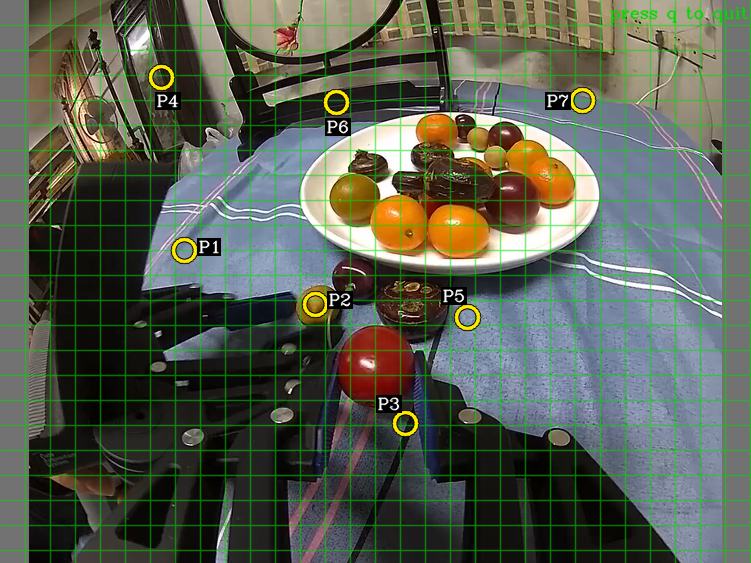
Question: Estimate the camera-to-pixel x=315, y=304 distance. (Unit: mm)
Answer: 177 millimetres

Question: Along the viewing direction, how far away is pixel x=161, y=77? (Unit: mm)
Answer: 955 millimetres

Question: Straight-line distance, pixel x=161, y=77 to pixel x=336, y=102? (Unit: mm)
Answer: 1393 millimetres

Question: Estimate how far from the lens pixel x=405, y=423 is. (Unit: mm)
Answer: 138 millimetres

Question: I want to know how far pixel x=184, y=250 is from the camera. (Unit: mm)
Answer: 282 millimetres

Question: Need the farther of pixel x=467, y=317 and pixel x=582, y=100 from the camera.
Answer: pixel x=582, y=100

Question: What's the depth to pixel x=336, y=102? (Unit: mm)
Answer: 406 millimetres

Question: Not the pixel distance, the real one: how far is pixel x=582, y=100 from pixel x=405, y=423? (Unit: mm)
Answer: 608 millimetres

